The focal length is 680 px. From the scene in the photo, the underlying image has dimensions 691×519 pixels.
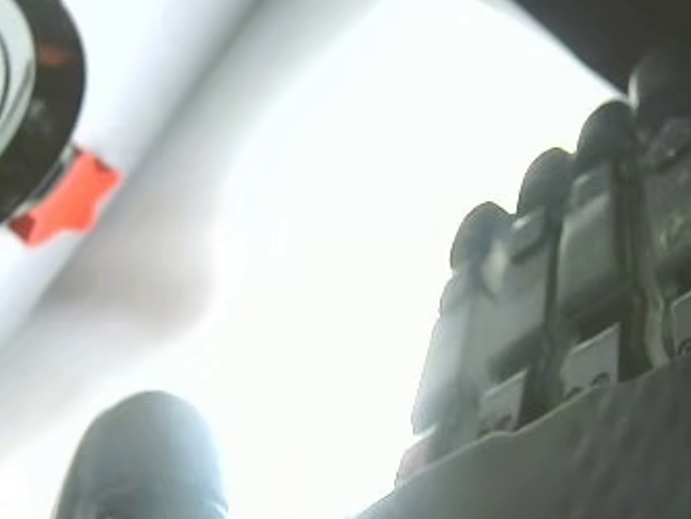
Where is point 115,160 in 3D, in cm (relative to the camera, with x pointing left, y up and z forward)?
(13.6, 5.8, 45.3)

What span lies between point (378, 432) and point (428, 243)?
134 mm

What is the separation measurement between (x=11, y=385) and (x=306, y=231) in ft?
0.707

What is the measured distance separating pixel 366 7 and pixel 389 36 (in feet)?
0.076

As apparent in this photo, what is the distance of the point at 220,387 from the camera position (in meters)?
0.473

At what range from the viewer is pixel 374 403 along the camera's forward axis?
46.3 cm

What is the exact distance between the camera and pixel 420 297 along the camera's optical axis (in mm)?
453

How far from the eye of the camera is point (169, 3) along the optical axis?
400 millimetres

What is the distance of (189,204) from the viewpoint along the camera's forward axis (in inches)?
18.68

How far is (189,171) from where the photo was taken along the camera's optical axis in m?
0.474

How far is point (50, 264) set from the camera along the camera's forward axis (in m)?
0.467

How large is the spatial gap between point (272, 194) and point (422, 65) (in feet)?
0.421

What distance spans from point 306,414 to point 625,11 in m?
0.341

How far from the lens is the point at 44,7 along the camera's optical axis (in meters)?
0.302

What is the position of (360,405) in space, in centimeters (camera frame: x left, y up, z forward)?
(-0.9, -10.0, 46.4)

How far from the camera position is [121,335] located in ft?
1.573

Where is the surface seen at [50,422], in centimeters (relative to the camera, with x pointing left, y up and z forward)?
(19.0, -10.9, 48.4)

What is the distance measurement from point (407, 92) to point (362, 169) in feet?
0.190
